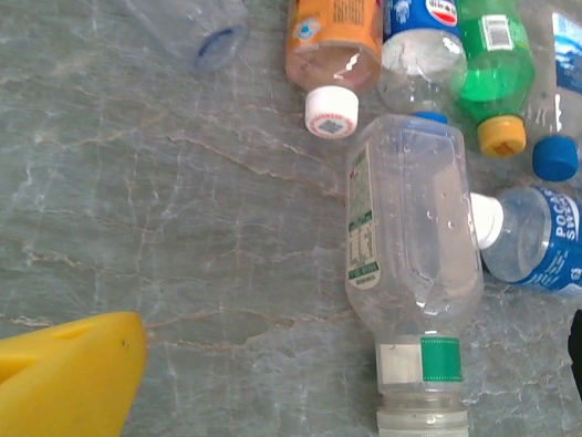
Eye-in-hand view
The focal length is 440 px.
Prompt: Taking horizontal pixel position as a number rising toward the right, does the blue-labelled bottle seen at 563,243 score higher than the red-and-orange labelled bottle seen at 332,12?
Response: yes

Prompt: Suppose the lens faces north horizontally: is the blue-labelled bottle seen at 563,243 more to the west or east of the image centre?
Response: east

